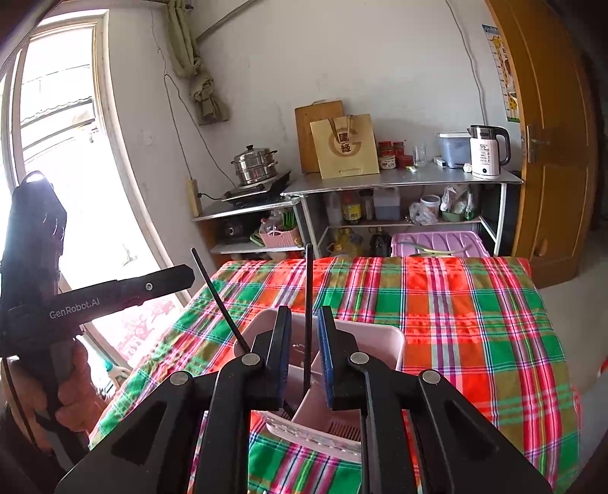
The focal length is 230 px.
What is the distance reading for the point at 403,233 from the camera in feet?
4.318

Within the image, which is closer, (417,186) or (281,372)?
(281,372)

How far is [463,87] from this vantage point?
854 millimetres

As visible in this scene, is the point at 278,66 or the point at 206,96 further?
the point at 206,96

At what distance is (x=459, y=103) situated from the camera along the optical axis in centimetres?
92.4

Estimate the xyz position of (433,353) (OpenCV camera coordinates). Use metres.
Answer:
(0.185, 0.140, 0.273)

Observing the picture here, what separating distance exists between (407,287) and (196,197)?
1.354m

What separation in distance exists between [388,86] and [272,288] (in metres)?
1.312

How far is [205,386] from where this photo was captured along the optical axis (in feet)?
0.221

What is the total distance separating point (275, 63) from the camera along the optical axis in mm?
1138

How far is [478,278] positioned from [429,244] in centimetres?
86.8

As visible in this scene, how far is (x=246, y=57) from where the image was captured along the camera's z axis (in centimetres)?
114.2

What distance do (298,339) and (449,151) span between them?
122.4cm

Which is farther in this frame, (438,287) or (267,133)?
(267,133)

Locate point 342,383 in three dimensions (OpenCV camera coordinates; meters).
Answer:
(0.013, 0.043, 0.070)

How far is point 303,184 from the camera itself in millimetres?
1201

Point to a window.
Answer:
(65, 151)

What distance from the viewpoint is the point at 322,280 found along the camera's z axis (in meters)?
0.486
